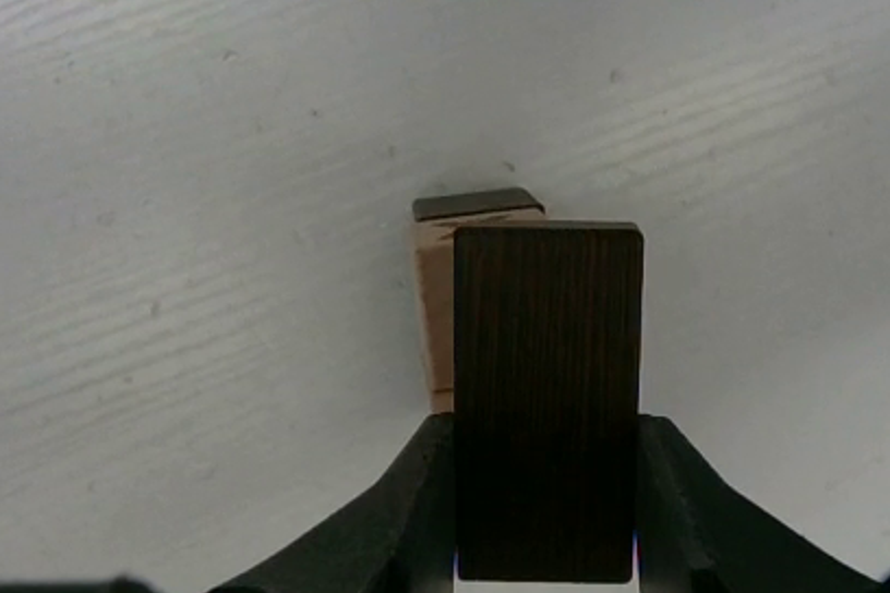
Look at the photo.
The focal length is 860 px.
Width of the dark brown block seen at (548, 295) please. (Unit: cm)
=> 2.9 cm
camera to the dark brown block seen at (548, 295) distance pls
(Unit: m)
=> 0.134 m
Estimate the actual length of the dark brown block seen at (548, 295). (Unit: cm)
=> 6.0 cm
